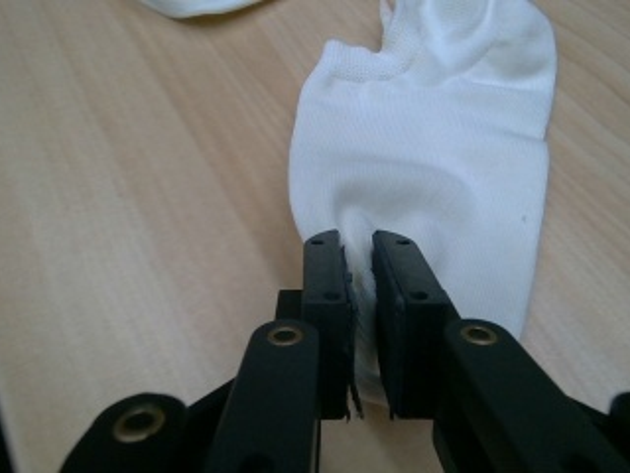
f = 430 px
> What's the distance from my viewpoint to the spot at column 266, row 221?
approximately 5.5 in
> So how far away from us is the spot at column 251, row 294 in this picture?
approximately 5.0 in
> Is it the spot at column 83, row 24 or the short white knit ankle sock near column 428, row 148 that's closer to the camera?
the short white knit ankle sock near column 428, row 148
